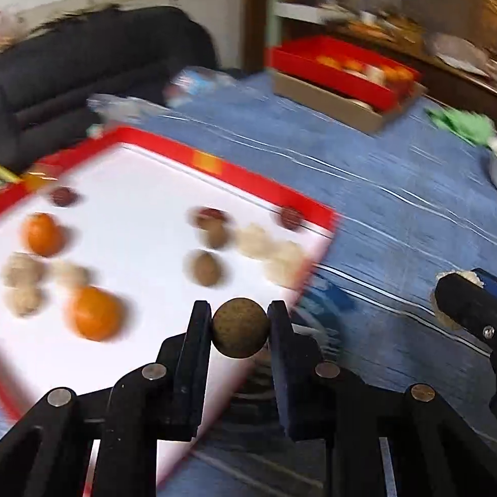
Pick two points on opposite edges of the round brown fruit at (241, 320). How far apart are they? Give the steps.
Real size ≈ 2.3 cm
Edges: (241, 297), (241, 358)
Apparent size = 358 - 297 = 61 px
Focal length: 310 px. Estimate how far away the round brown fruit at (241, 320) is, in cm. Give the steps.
Distance = focal length * real size / apparent size = 310 * 2.3 / 61 = 11.7 cm
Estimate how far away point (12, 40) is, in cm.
77.9
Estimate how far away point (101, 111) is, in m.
0.843
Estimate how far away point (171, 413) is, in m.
0.067
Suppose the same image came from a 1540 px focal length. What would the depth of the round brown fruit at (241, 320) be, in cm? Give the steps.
Distance = focal length * real size / apparent size = 1540 * 2.3 / 61 = 58.1 cm
